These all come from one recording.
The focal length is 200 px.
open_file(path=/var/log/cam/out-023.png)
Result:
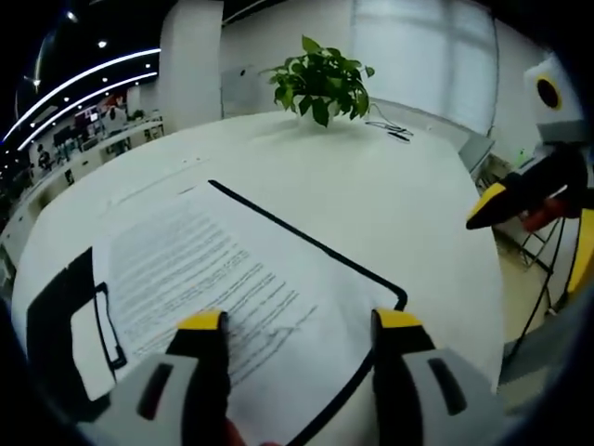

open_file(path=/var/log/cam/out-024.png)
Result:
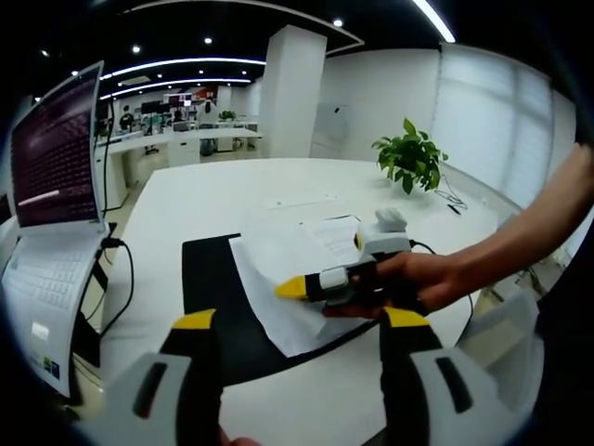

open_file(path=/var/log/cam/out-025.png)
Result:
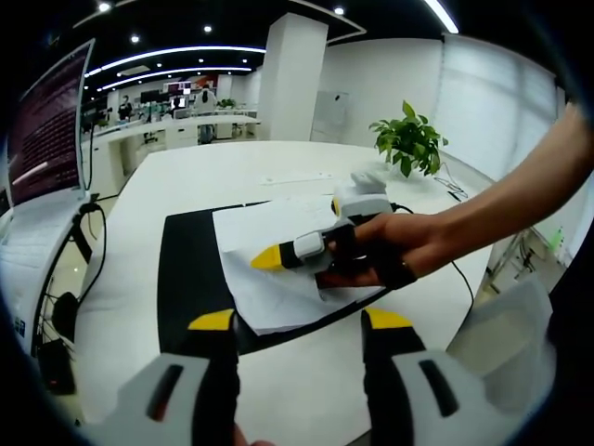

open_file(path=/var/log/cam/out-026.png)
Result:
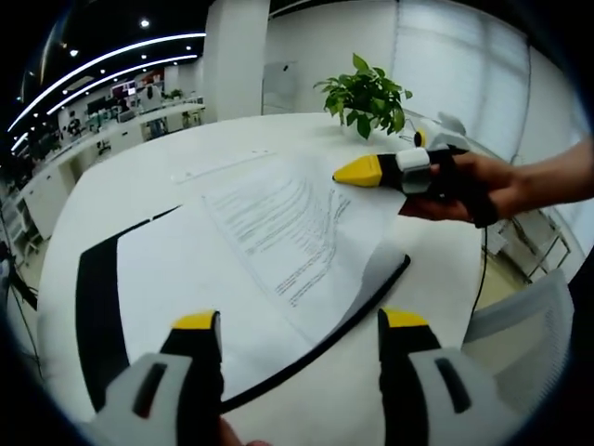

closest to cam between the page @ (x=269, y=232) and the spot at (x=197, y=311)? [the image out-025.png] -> the spot at (x=197, y=311)
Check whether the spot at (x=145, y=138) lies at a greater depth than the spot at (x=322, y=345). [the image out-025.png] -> yes
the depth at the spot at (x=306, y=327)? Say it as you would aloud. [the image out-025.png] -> twenty-two centimetres
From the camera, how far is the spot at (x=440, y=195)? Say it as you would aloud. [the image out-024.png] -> one hundred seven centimetres
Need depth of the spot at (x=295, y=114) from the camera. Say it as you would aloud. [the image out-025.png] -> two hundred sixty-nine centimetres
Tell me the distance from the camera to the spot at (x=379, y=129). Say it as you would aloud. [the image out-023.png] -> eighty-two centimetres
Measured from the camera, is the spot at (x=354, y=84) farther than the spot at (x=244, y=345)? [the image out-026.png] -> yes
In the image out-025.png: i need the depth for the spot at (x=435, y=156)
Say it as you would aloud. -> seventy-six centimetres
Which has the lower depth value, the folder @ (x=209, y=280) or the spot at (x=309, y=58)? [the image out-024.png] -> the folder @ (x=209, y=280)
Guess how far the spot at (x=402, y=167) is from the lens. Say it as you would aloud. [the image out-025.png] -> seventy-nine centimetres
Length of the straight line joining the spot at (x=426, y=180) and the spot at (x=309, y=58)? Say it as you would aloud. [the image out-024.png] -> two hundred sixty-seven centimetres
